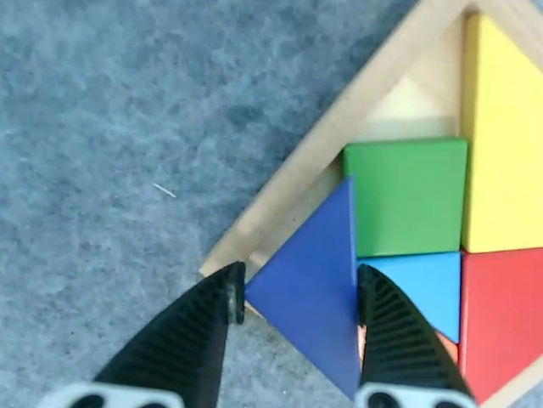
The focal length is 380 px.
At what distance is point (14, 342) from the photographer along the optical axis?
143mm

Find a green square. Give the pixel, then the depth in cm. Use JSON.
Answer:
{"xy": [407, 195], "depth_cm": 11.5}

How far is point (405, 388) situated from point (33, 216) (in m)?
0.123

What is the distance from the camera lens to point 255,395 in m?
0.149

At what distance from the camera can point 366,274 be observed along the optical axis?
0.111 metres

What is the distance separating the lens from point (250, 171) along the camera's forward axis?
123 mm

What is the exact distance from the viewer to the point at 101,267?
133 millimetres

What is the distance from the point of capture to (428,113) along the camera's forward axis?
115mm

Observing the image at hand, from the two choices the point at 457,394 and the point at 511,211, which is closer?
the point at 457,394

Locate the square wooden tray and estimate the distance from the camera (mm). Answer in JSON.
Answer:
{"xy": [373, 93], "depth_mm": 108}

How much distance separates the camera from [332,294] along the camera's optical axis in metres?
0.110

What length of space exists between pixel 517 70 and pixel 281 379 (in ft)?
0.423

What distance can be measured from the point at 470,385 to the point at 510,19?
118mm

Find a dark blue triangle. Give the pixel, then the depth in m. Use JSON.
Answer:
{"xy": [314, 280], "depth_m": 0.110}

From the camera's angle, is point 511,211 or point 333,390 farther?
point 333,390

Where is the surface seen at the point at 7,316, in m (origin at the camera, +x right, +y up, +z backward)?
(-0.100, -0.041, -0.139)

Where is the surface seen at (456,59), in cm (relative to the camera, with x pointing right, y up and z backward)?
(5.0, 4.1, -10.9)

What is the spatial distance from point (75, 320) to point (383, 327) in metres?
0.110

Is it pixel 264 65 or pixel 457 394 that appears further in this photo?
pixel 264 65

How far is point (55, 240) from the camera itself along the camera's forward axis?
0.130 m
